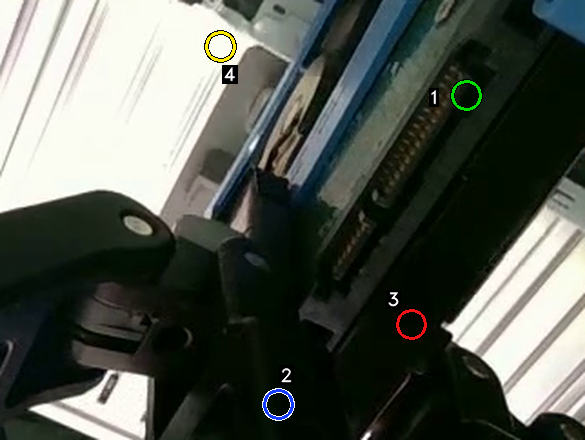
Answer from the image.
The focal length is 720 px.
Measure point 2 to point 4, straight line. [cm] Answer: 41.5 centimetres.
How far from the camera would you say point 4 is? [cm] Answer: 47.4 centimetres.
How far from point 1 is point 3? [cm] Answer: 3.7 centimetres.
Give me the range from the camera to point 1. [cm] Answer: 11.0 centimetres.
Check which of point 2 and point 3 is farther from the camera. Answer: Point 3.
